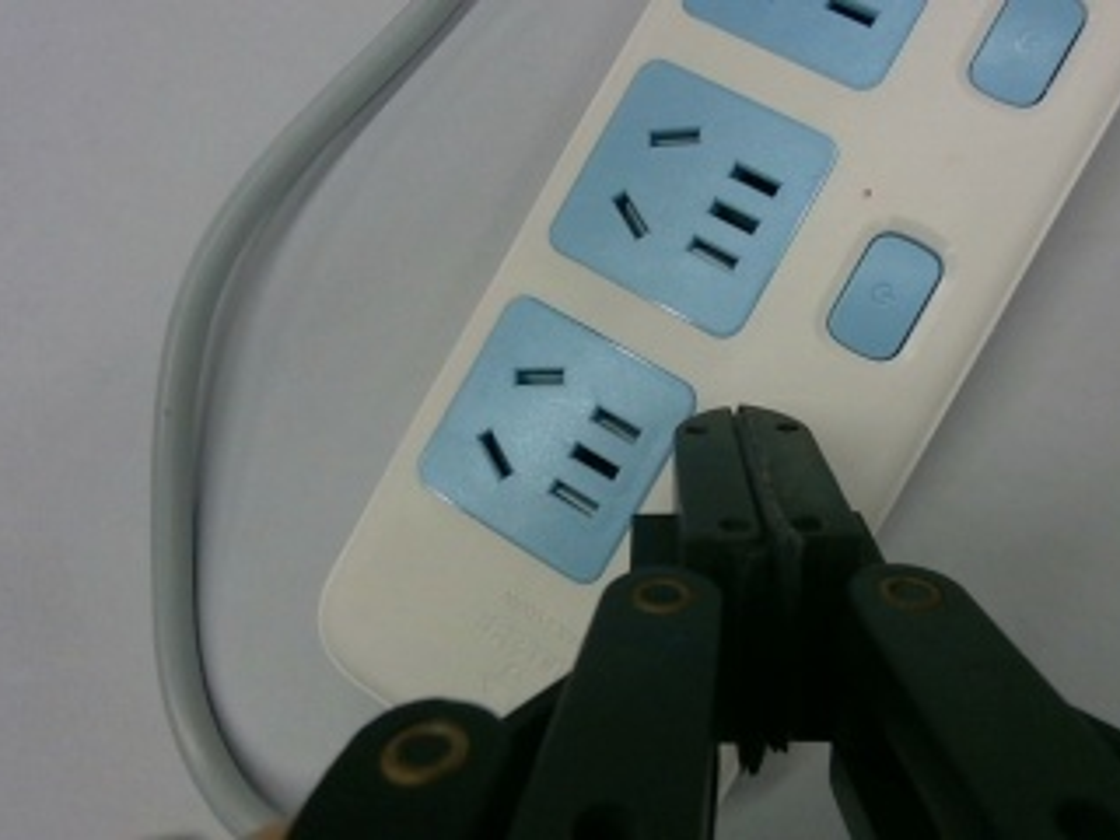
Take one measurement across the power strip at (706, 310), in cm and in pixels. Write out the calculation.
Actual span: about 7.0 cm
Edges: (529, 210), (928, 436)
Span in pixels = sqrt((928 - 529)^2 + (436 - 210)^2) = 459 px
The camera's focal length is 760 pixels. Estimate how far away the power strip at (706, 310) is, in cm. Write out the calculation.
Distance from the camera = focal length * actual span / span in pixels = 760 * 7.0 / 459 = 11.6 cm
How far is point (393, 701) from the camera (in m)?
0.12
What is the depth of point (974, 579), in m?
0.13
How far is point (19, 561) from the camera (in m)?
0.16
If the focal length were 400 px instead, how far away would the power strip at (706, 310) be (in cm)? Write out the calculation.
Distance from the camera = focal length * actual span / span in pixels = 400 * 7.0 / 459 = 6.1 cm
